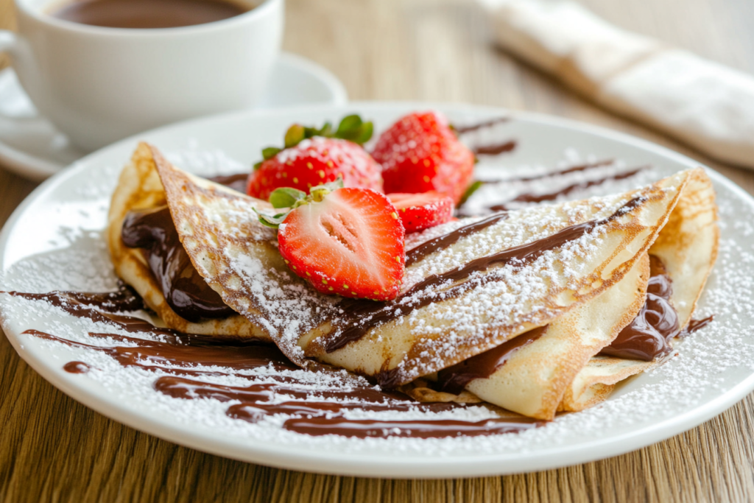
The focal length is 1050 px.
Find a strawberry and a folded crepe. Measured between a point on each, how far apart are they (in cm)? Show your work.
Strawberry: pixel (341, 240), depth ≈ 32.2 cm
Folded crepe: pixel (466, 289), depth ≈ 32.4 cm
Gap across the image ≈ 4.1 cm
Depth gap = 32.4 − 32.2 = 0.2 cm
Distance = √(gap across the image² + depth gap²) = √(4.1² + 0.2²) = 4.1 cm
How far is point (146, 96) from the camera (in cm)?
46.3
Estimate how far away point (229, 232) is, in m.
0.347
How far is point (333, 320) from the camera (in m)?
0.328
